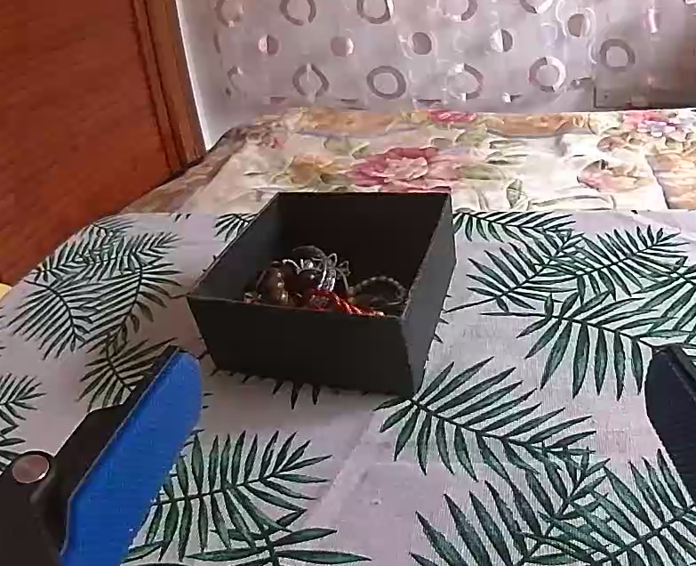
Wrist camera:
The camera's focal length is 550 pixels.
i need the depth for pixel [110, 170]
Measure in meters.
1.231
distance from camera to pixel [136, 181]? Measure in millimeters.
1326
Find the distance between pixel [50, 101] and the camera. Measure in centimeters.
101.2
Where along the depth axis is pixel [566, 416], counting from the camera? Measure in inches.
10.0
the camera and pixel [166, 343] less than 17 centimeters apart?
No.
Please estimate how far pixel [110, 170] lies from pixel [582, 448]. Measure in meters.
1.259
